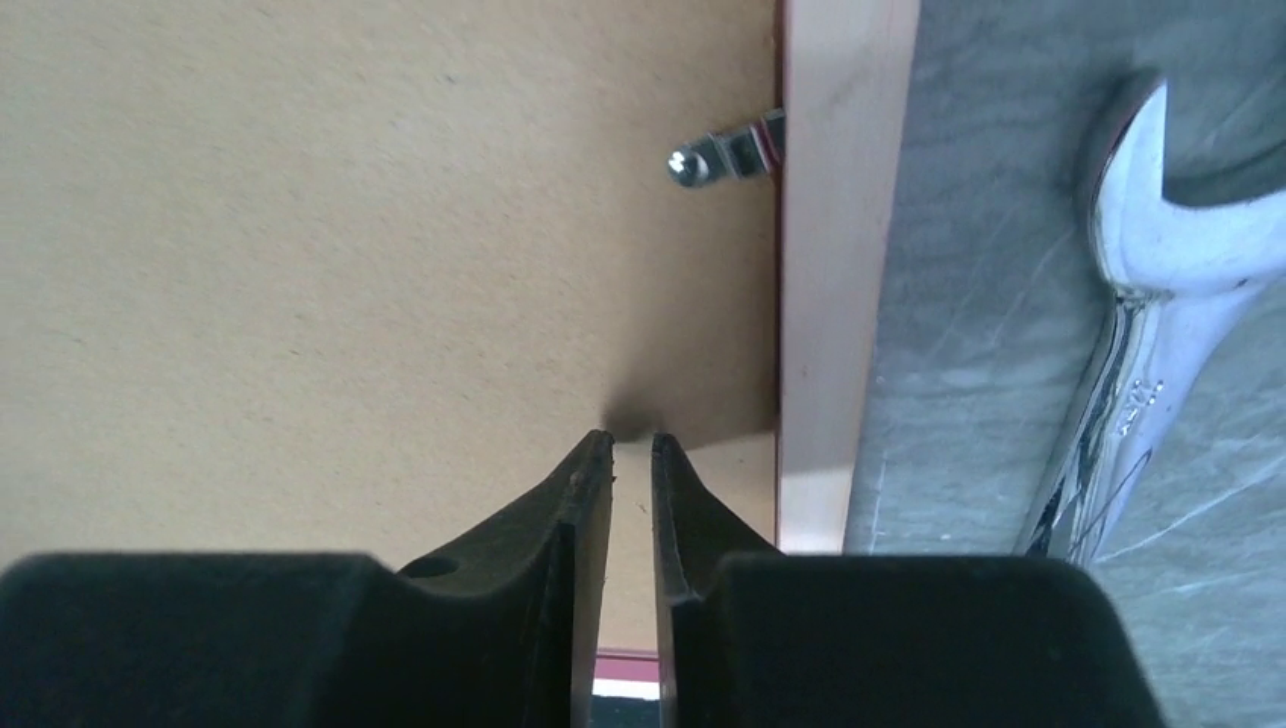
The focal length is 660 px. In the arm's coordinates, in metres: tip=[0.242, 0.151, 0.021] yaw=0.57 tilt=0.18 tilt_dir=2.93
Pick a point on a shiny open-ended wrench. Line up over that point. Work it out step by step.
Shiny open-ended wrench: at (1189, 258)
Going straight down, the gripper lands at: (632, 429)
Error right in the picture: about 0.095 m
Error up in the picture: about 0.054 m
Picture right, in the arm's axes = (cos(yaw), sin(yaw)) = (cos(0.57), sin(0.57)) = (0.842, 0.540)
Picture up, in the arm's axes = (-sin(yaw), cos(yaw)) = (-0.540, 0.842)
Move = error right * picture right + error up * picture up = 0.095 * (0.842, 0.540) + 0.054 * (-0.540, 0.842) = (0.051, 0.097) m
Target = tip + move = (0.242, 0.151) + (0.051, 0.097) = (0.293, 0.248) m
Distance to move = sqrt(0.051^2 + 0.097^2) = 0.110 m
Lined up before moving (within 0.02 m)? 0.110 >= 0.02, so no
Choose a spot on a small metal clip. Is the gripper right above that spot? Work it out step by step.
Small metal clip: at (743, 152)
Going straight down, the gripper lands at: (632, 429)
Error right in the picture: about 0.020 m
Error up in the picture: about 0.070 m
Picture right, in the arm's axes = (cos(yaw), sin(yaw)) = (cos(0.57), sin(0.57)) = (0.842, 0.540)
Picture up, in the arm's axes = (-sin(yaw), cos(yaw)) = (-0.540, 0.842)
Move = error right * picture right + error up * picture up = 0.020 * (0.842, 0.540) + 0.070 * (-0.540, 0.842) = (-0.021, 0.070) m
Target = tip + move = (0.242, 0.151) + (-0.021, 0.070) = (0.221, 0.221) m
Distance to move = sqrt((-0.021)^2 + 0.070^2) = 0.073 m
Lined up (within 0.02 m)? 0.073 >= 0.02, so no
